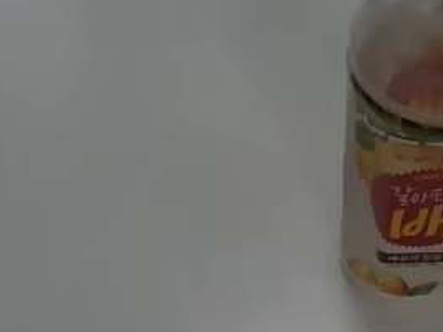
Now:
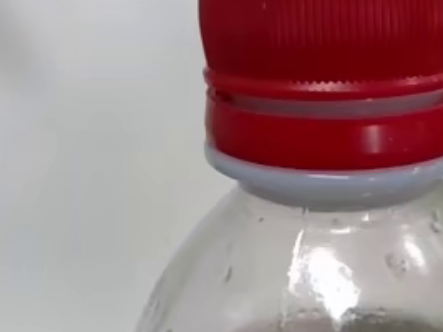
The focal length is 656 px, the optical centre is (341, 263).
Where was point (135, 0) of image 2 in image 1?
out of view
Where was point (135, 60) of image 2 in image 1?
out of view
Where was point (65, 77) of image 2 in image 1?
out of view
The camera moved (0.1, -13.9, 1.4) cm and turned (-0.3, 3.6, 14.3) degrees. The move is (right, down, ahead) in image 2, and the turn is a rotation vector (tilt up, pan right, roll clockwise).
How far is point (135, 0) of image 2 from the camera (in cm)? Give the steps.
In image 1: out of view, so can't triangulate
Depth by eye ~ 52.2 cm
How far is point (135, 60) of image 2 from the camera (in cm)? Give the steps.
In image 1: out of view, so can't triangulate
Depth by eye ~ 49.0 cm
